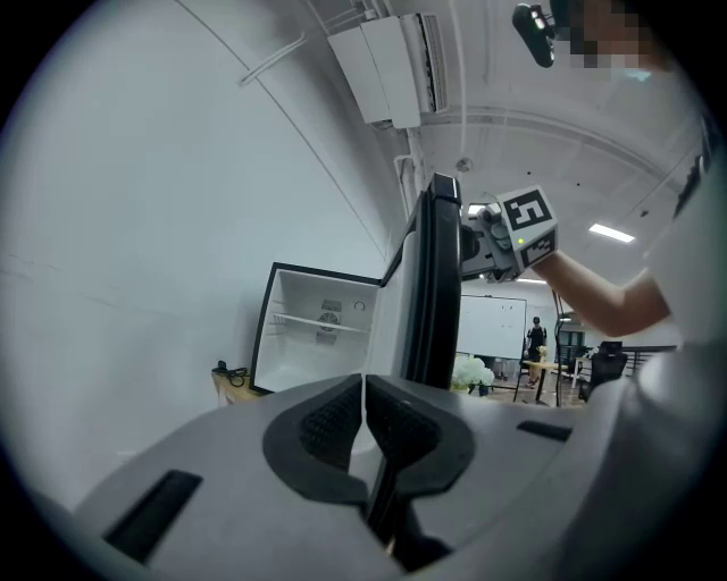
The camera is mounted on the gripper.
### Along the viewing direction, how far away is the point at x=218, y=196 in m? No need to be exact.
0.5 metres

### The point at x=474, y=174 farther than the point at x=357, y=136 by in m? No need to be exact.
0.7 metres

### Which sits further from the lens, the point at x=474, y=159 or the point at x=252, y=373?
The point at x=474, y=159

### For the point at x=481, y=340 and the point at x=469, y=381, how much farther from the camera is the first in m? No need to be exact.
2.0 metres

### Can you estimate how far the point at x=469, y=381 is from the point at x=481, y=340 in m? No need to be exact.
2.7 metres

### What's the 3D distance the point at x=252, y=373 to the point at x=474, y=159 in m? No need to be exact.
3.5 metres

